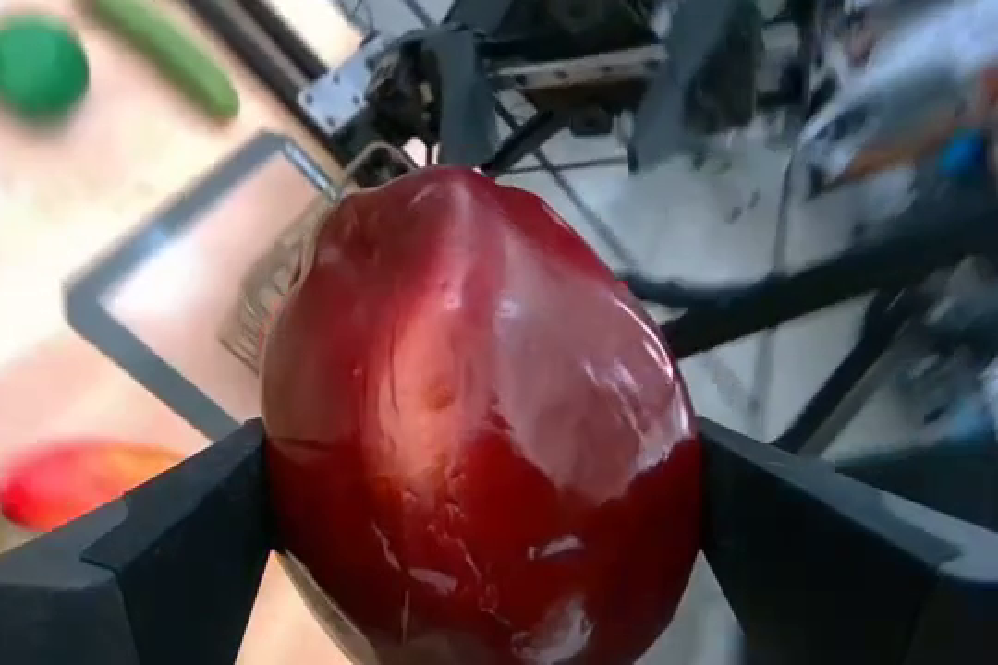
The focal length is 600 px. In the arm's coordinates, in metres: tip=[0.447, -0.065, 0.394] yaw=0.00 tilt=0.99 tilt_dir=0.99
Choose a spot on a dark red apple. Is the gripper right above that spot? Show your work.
Dark red apple: pixel (475, 416)
Going straight down, the gripper lands at: (481, 442)
Gap right in the picture ~ -0.024 m
Gap up in the picture ~ -0.006 m (as if seen from straight overhead; perspective puts the point's pixel above the landing spot)
Picture right, in the arm's axes = (cos(yaw), sin(yaw)) = (cos(0.00), sin(0.00)) = (1.000, 0.000)
Picture up, in the arm's axes = (-sin(yaw), cos(yaw)) = (0.000, 1.000)
Move = gap right * picture right + gap up * picture up = -0.024 * (1.000, 0.000) + (-0.006) * (0.000, 1.000) = (-0.024, -0.006) m
Goal = tip + move = (0.447, -0.065) + (-0.024, -0.006) = (0.423, -0.071) m
Distance to move = sqrt((-0.024)**2 + (-0.006)**2) = 0.025 m
Lined up (within 0.02 m)? 0.025 >= 0.02, so no
